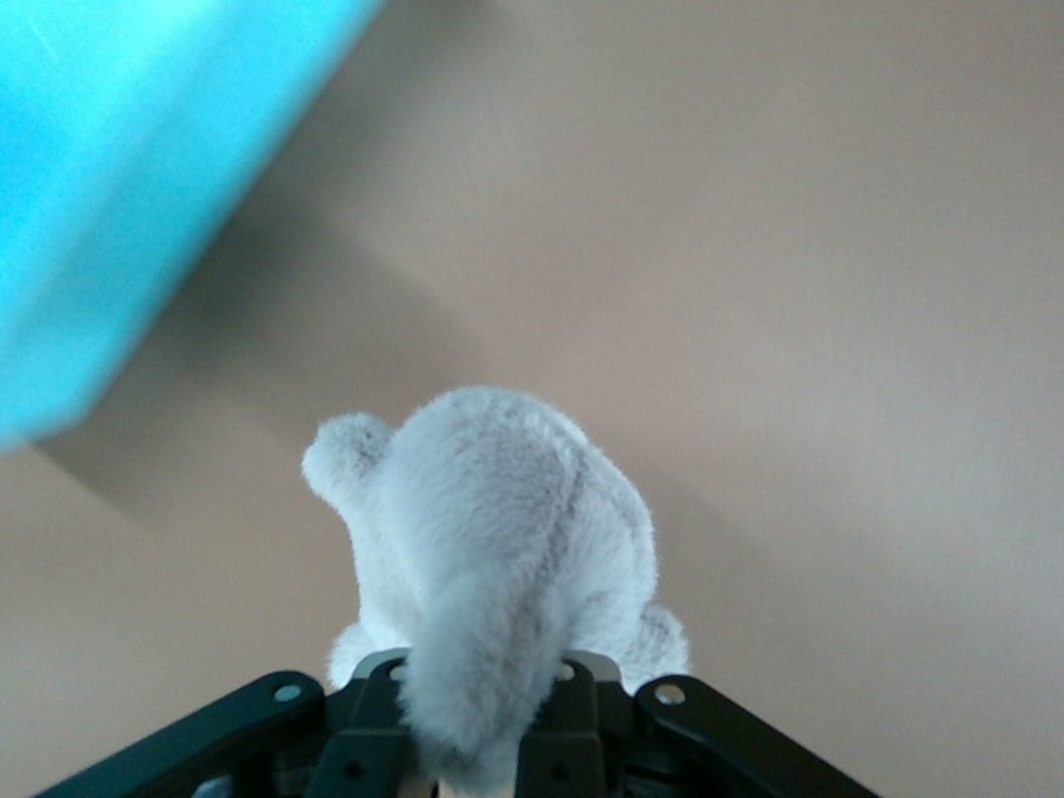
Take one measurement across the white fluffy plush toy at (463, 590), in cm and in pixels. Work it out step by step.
Actual size ≈ 9.6 cm
Opposite edges: (360, 620), (652, 536)
Size in the image = √((652 − 360)² + (620 − 536)²) = 304 px
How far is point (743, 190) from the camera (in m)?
0.300
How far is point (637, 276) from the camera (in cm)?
31.1
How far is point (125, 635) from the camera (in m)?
0.368
